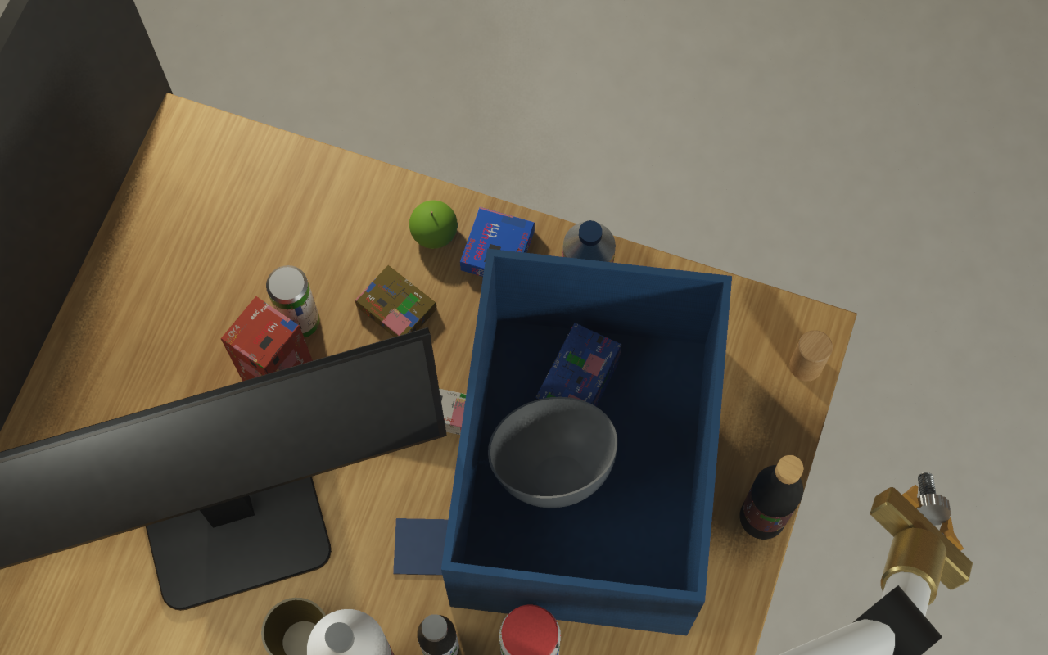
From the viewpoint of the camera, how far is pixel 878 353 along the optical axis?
296.3 centimetres

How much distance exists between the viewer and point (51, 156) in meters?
1.987

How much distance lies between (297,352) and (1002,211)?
1637mm

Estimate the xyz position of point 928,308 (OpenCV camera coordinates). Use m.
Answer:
(0.758, -0.036, 2.994)

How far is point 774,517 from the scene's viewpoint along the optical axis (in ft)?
6.358

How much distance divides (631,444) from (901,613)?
0.456m

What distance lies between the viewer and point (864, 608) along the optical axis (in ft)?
9.166

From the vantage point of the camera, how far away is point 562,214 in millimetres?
3066

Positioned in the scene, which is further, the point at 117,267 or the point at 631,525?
the point at 117,267

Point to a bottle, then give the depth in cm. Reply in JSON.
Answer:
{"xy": [773, 499], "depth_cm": 189.7}

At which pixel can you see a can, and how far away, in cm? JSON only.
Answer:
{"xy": [293, 297], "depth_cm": 202.0}

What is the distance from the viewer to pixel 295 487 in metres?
2.060

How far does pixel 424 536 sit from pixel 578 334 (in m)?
0.327

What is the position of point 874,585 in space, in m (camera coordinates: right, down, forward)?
(0.618, 0.455, 2.808)

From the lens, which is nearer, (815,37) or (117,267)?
(117,267)

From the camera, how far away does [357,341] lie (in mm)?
2142

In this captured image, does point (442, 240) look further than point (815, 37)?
No

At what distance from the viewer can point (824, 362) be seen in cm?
206.1

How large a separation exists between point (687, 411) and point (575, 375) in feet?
0.550
